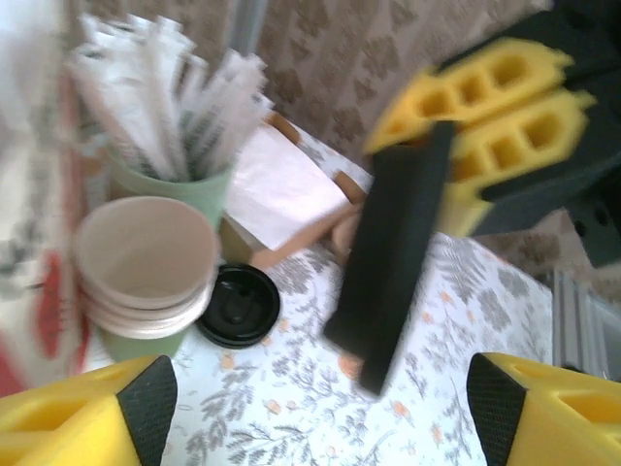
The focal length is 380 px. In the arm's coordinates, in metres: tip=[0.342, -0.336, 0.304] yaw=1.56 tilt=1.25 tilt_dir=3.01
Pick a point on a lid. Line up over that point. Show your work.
Lid: at (240, 315)
Where the gripper would land: below the image
Offset right in the image: about 0.007 m
Offset up in the image: about 0.174 m
Image right, in the arm's axes = (cos(yaw), sin(yaw)) = (cos(1.56), sin(1.56)) = (0.011, 1.000)
Image up, in the arm's axes = (-sin(yaw), cos(yaw)) = (-1.000, 0.011)
Move = offset right * image right + offset up * image up = 0.007 * (0.011, 1.000) + 0.174 * (-1.000, 0.011) = (-0.174, 0.009) m
Goal = tip + move = (0.342, -0.336) + (-0.174, 0.009) = (0.168, -0.327) m
Length of the move = sqrt((-0.174)^2 + 0.009^2) = 0.174 m
Lined up already (within 0.02 m)? 0.174 >= 0.02, so no
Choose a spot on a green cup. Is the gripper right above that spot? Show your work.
Green cup: at (206, 194)
Where the gripper would land: below the image
Offset right in the image: about -0.049 m
Offset up in the image: about 0.204 m
Image right, in the arm's axes = (cos(yaw), sin(yaw)) = (cos(1.56), sin(1.56)) = (0.011, 1.000)
Image up, in the arm's axes = (-sin(yaw), cos(yaw)) = (-1.000, 0.011)
Move = offset right * image right + offset up * image up = -0.049 * (0.011, 1.000) + 0.204 * (-1.000, 0.011) = (-0.205, -0.047) m
Goal = tip + move = (0.342, -0.336) + (-0.205, -0.047) = (0.137, -0.383) m
Length of the move = sqrt((-0.205)^2 + (-0.047)^2) = 0.210 m
Lined up (within 0.02 m)? 0.210 >= 0.02, so no
